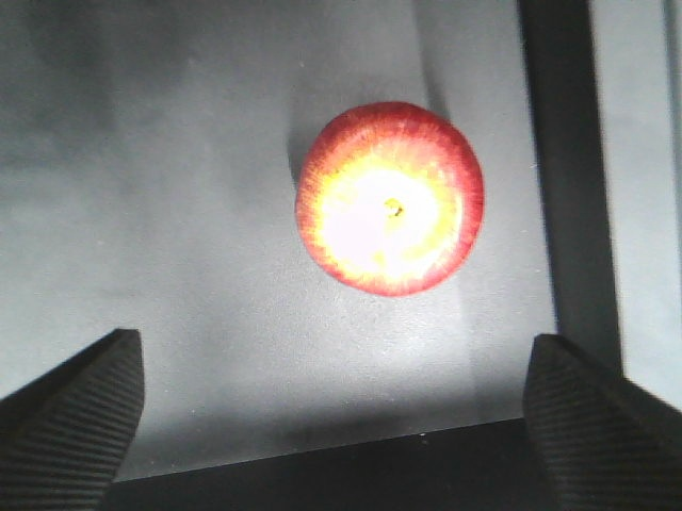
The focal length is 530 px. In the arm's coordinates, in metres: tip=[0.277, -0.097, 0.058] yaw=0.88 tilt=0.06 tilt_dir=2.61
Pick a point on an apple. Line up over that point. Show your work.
Apple: pixel (389, 197)
Where the gripper would land: (347, 252)
Error right in the image ≈ 0.015 m
Error up in the image ≈ 0.021 m
Image right, in the arm's axes = (cos(yaw), sin(yaw)) = (cos(0.88), sin(0.88)) = (0.637, 0.771)
Image up, in the arm's axes = (-sin(yaw), cos(yaw)) = (-0.771, 0.637)
Move = error right × image right + error up × image up = 0.015 × (0.637, 0.771) + 0.021 × (-0.771, 0.637) = (-0.007, 0.025) m
New position = tip + move = (0.277, -0.097) + (-0.007, 0.025) = (0.270, -0.072) m
Distance to move = √((-0.007)² + 0.025²) = 0.026 m
Lined up already (within 0.02 m)? 0.026 ≥ 0.02, so no
